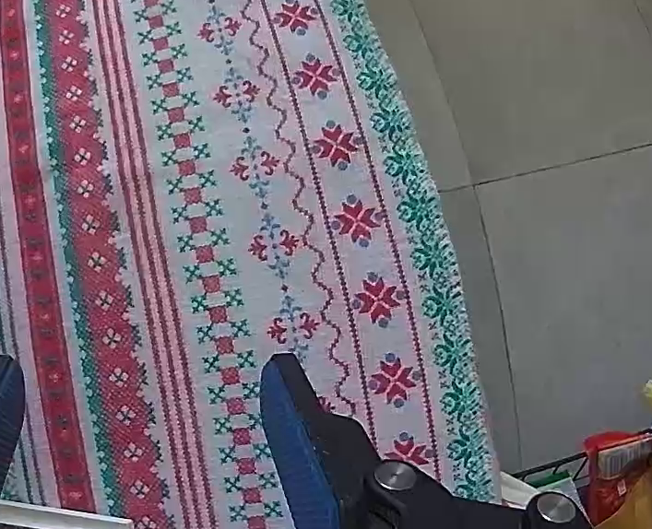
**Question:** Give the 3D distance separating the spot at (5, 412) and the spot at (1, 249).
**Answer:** Roughly 13.4 cm in a straight line.

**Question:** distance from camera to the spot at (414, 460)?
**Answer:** Its depth is about 19.4 cm.

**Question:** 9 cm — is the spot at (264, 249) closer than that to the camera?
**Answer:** No.

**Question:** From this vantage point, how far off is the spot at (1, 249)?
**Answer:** Roughly 20.2 cm from the viewpoint.

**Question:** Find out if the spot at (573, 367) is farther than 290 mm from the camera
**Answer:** Yes.

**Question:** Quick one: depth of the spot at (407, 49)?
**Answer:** 55.1 cm from the camera.

